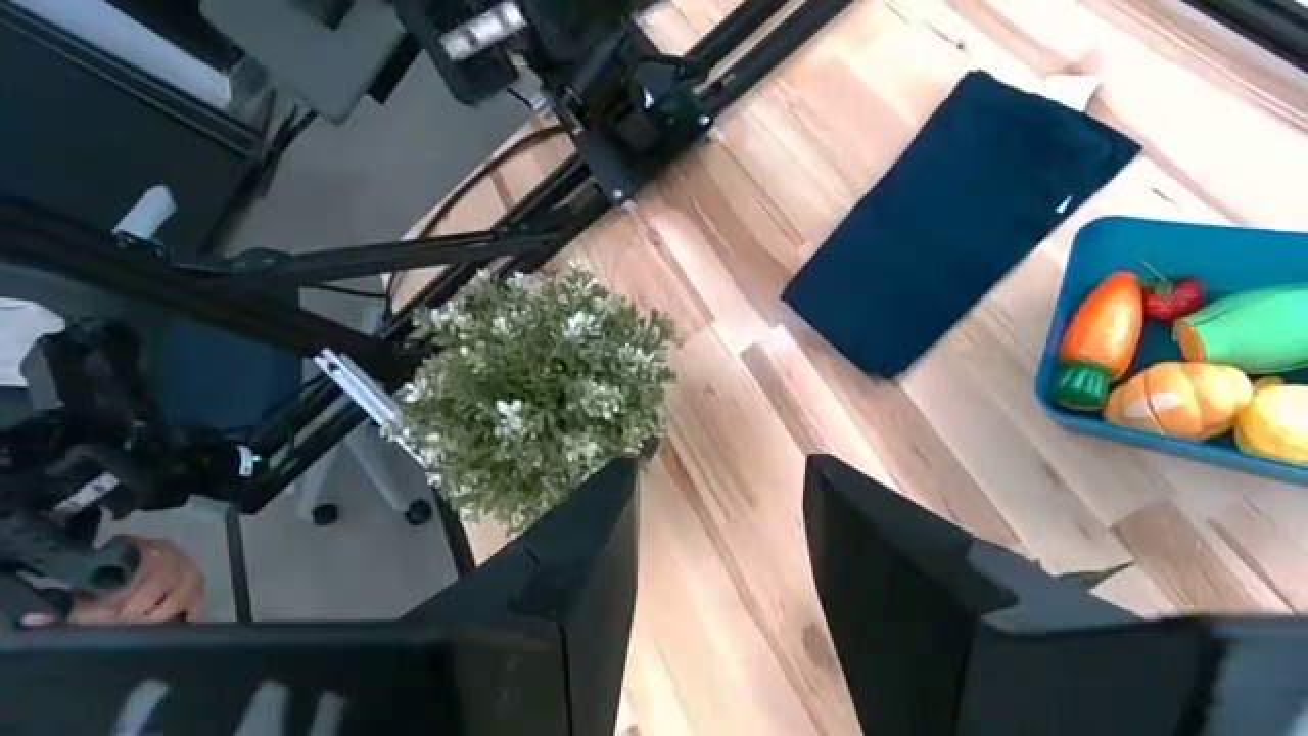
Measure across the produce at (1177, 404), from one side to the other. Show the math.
Actual span ≈ 4.3 cm
Opposite edges: (1173, 437), (1184, 362)
Span in pixels = √((1184 − 1173)² + (437 − 362)²) = 76 px
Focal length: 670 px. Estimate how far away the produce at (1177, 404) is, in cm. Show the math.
Depth = focal length × actual span ÷ span in pixels = 670 × 4.3 ÷ 76 = 37.9 cm
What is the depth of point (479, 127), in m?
2.203
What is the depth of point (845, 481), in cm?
9.2
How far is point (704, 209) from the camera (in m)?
0.619
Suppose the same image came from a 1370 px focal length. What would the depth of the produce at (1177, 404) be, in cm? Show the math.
Depth = focal length × actual span ÷ span in pixels = 1370 × 4.3 ÷ 76 = 77.5 cm
